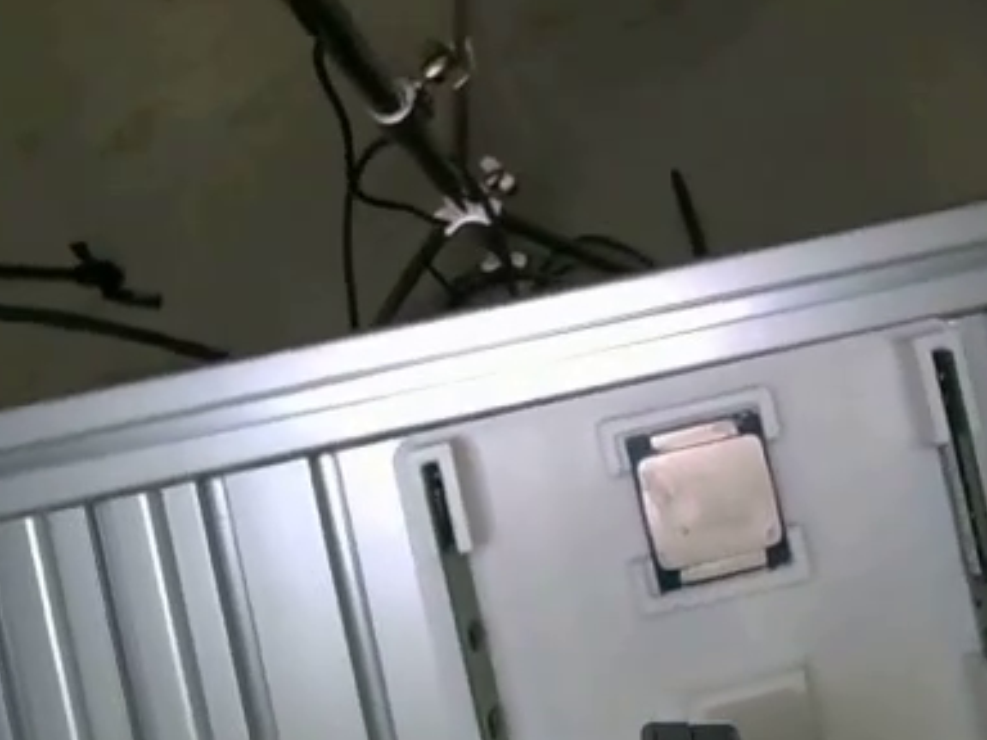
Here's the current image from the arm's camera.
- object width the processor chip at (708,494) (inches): 1.7
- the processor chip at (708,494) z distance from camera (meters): 0.320
